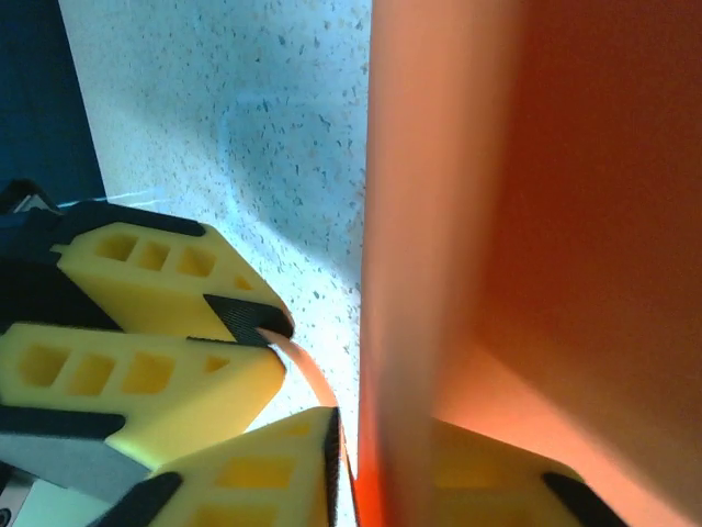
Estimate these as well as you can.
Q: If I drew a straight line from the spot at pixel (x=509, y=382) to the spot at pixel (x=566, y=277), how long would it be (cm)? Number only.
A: 3.0
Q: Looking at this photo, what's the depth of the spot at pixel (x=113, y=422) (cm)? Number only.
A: 9.0
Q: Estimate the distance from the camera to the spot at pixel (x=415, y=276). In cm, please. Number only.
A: 11.2
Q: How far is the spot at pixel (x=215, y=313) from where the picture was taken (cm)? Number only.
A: 11.8
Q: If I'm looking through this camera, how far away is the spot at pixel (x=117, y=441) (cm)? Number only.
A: 8.9
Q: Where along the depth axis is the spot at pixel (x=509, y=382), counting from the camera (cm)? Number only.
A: 9.9
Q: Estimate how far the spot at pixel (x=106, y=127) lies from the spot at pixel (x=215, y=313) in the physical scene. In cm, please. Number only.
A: 44.9
